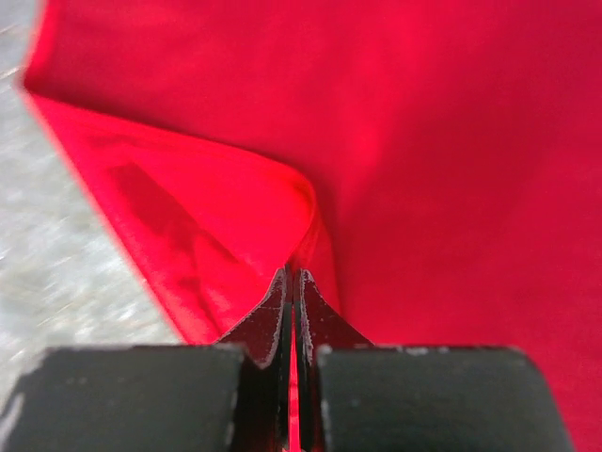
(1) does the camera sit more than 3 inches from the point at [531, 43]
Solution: yes
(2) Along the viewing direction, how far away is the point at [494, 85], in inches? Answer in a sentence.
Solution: The distance from the camera to the point at [494, 85] is 7.0 inches.
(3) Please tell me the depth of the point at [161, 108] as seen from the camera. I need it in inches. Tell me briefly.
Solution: The point at [161, 108] is at a depth of 7.3 inches.
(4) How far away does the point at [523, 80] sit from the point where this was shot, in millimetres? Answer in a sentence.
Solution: The distance between the lens and the point at [523, 80] is 176 millimetres.
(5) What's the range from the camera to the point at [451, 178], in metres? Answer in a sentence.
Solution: Relative to the camera, the point at [451, 178] sits at a depth of 0.187 metres.
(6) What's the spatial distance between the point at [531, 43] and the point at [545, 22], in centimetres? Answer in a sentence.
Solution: The segment joining the point at [531, 43] and the point at [545, 22] has a length of 1.0 centimetres.
